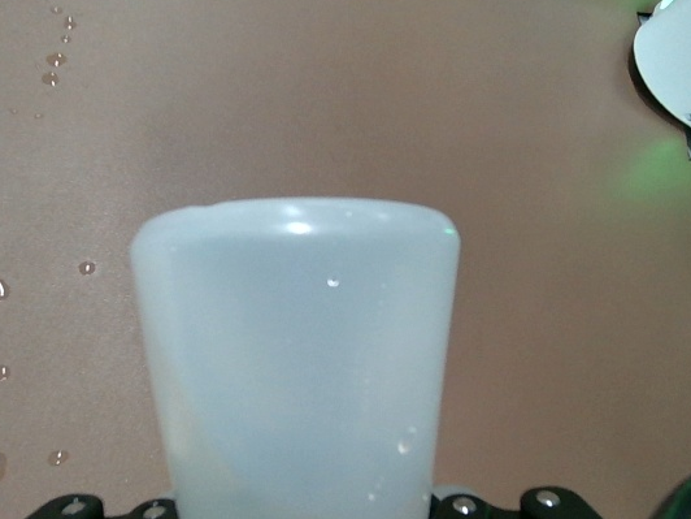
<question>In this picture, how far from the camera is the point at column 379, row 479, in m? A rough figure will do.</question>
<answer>0.13 m.</answer>
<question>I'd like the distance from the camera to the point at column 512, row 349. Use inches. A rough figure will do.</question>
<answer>14 in.</answer>
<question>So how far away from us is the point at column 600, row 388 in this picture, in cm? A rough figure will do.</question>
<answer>37 cm.</answer>
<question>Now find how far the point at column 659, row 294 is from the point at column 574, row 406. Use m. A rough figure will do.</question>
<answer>0.14 m.</answer>
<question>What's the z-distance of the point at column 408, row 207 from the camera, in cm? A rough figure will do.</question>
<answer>39 cm.</answer>
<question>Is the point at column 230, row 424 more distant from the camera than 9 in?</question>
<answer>No.</answer>
